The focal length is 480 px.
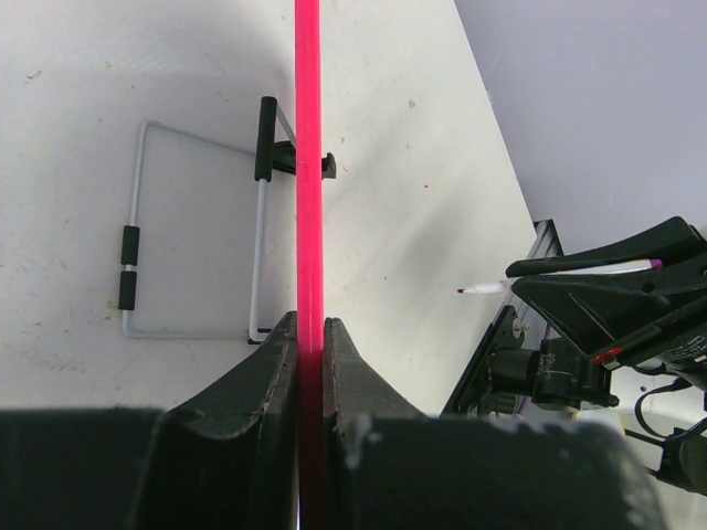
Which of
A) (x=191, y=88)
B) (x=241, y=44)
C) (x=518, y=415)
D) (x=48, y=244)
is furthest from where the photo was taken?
(x=518, y=415)

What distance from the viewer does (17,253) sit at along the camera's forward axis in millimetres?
270

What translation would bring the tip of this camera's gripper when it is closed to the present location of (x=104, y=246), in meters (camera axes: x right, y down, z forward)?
(-0.152, -0.031, 0.158)

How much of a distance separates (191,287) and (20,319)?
4.39 inches

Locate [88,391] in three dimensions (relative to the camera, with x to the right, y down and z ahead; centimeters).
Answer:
(-16.9, 8.1, 29.4)

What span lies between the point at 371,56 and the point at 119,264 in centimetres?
34.7

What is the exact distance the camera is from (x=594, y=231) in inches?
31.16

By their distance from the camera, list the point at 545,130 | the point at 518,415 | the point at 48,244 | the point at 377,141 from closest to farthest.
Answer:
the point at 48,244 < the point at 377,141 < the point at 518,415 < the point at 545,130

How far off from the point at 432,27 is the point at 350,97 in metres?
0.198

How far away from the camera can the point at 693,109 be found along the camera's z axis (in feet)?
2.011

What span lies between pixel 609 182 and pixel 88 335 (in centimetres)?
72.0

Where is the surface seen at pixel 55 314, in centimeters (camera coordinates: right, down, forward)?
(-18.4, 3.0, 28.4)

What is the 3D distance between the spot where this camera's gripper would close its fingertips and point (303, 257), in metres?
0.040

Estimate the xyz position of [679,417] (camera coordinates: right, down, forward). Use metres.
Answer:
(0.360, 0.169, 0.536)

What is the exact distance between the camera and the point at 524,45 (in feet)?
2.209

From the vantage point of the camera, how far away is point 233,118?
383 mm

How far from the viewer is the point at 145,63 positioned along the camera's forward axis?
1.087ft

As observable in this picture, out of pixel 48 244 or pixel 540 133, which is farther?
pixel 540 133

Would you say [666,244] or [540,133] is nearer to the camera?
[666,244]

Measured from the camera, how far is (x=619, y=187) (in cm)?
72.5

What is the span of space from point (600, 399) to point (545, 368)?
6.6 centimetres

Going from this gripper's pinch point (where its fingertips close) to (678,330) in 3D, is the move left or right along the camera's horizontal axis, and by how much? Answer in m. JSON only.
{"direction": "right", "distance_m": 0.228}

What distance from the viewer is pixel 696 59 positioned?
58.0 centimetres

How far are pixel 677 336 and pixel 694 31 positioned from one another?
437 mm

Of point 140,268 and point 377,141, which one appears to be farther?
point 377,141

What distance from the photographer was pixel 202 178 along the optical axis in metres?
0.361

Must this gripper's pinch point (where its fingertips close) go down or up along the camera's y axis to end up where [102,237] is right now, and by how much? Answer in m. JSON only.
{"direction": "up", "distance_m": 0.037}
